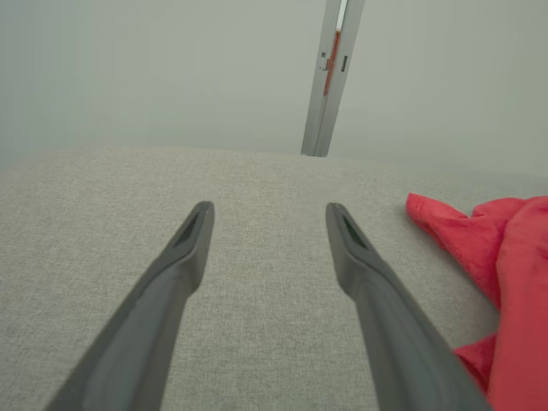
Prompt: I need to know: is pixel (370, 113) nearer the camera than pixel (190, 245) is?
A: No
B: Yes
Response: A

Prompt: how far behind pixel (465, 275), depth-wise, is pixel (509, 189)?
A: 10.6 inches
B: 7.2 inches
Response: B

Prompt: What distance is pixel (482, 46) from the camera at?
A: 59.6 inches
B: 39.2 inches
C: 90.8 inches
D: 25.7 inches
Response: D

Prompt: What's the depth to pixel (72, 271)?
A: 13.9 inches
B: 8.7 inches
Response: B

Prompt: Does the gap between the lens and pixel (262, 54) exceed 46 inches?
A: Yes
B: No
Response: B

